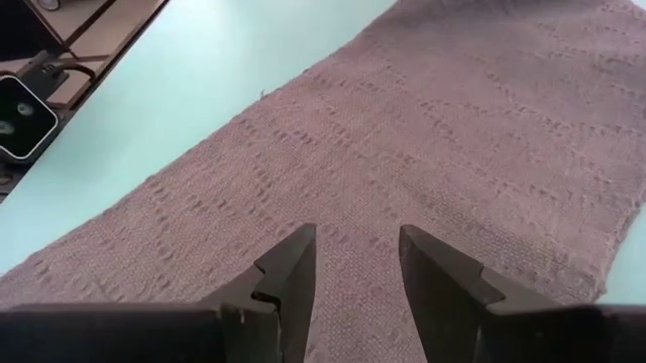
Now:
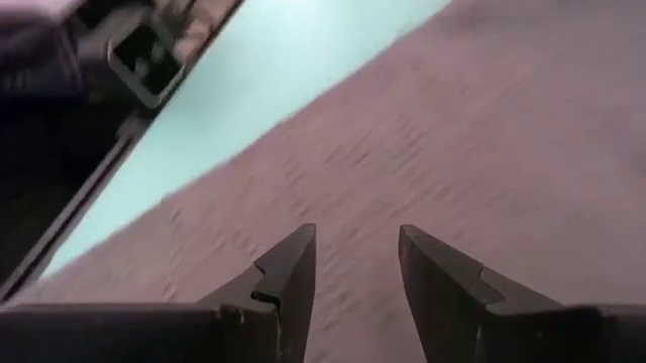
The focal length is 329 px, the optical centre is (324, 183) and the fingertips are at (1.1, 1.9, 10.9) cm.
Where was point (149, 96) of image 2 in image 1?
[20, 151]
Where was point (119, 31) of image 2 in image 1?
out of view
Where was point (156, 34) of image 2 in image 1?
[26, 88]
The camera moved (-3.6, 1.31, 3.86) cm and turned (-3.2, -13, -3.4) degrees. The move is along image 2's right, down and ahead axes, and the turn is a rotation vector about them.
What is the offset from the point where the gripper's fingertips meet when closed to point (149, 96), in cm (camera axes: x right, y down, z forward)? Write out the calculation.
In image 1: (20, 151)
Lens distortion: small
Corrected for the turn = (20, 151) rotated by (3.2, 13, 3.4) degrees = (137, 125)
Parallax in y = 125 - 96 = 29 px
Pixels from centre = 125 - 183 = -58 px
Depth = (focal length · move down - pixels from centre · move ahead) / parallax = (329 · 1.31 - (-58) · 3.86) / 29 = (430.99 - (-223.88)) / 29 = 654.87 / 29 = 22.6 cm
Right of the camera = (x - centre x) · depth / focal length = (149 - 324) · 22.6 / 329 = -12.0 cm
Down from the camera = (y - centre y) · depth / focal length = (96 - 183) · 22.6 / 329 = -6.0 cm
Offset = (right, down, depth) - fingertips = (-12.0, -6.0, 22.6) - (1.1, 1.9, 10.9) = (-13.1, -7.9, 11.7) cm
Between the fingers? no
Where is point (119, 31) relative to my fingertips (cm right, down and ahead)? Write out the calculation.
In image 1: out of view, so can't triangulate
Depth ≈ 19.6 cm
Right of the camera ≈ -12.4 cm
Down from the camera ≈ -9.2 cm
Offset = (right, down, depth) - fingertips = (-12.4, -9.2, 19.6) - (1.1, 1.9, 10.9) = (-13.5, -11.1, 8.7) cm
Between the fingers? no
